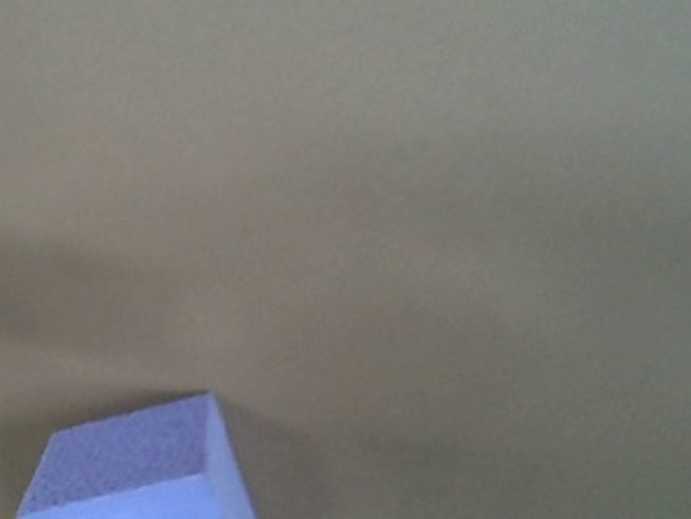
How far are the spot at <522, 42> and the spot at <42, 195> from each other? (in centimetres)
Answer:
About 15 cm.
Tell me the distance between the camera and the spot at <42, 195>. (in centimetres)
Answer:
About 27 cm.
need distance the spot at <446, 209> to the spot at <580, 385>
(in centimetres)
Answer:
About 8 cm.
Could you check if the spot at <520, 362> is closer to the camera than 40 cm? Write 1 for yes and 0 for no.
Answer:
1
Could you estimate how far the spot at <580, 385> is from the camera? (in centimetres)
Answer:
About 32 cm.
